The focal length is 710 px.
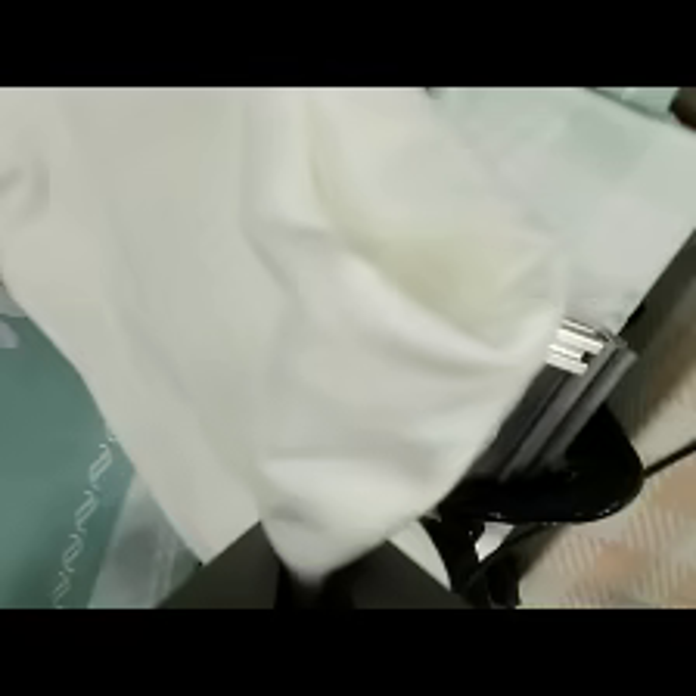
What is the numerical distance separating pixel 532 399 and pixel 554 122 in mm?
155

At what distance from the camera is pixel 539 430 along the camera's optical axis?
0.43 metres

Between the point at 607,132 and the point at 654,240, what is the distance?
6.7 cm

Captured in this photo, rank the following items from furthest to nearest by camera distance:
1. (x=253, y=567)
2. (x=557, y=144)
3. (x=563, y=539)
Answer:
(x=563, y=539) → (x=557, y=144) → (x=253, y=567)

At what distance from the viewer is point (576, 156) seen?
34.6 cm

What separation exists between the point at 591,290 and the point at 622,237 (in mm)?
31

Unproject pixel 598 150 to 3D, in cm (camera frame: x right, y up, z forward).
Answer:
(14.4, 11.5, 34.8)

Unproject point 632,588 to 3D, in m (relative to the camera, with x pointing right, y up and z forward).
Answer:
(0.237, -0.145, 0.514)

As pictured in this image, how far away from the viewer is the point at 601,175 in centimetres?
35.3

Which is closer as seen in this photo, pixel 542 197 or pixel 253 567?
pixel 253 567

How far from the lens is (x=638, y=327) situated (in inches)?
16.04

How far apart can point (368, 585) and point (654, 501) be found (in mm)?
398

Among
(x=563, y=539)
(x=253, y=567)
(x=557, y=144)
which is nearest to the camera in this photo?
(x=253, y=567)

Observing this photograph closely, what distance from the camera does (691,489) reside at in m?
0.47

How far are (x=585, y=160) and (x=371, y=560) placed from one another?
27.4cm

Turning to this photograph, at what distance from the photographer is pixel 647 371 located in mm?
423

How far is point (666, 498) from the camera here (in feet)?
1.55

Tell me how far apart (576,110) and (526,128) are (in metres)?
0.03

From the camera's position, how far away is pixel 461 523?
0.46 metres

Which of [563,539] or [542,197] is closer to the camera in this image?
[542,197]

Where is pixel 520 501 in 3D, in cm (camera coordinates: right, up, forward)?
(13.5, -7.2, 44.2)

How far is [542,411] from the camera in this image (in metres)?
0.42

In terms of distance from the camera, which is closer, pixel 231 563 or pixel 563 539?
pixel 231 563
